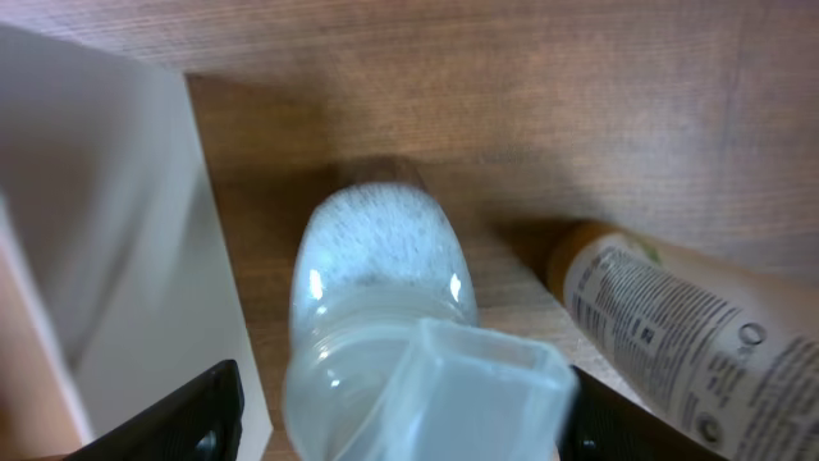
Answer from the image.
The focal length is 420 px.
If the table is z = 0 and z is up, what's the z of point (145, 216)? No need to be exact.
Around 51 millimeters
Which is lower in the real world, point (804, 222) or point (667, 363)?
Point (804, 222)
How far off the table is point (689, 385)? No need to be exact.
Around 99 millimeters
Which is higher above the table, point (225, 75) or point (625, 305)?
Point (625, 305)
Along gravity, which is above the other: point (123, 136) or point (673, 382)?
Point (673, 382)
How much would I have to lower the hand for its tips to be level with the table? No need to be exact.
Around 109 millimeters
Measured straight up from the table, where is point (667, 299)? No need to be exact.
Around 77 millimeters
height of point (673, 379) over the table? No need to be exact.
Around 94 millimeters
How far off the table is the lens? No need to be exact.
Around 193 millimeters
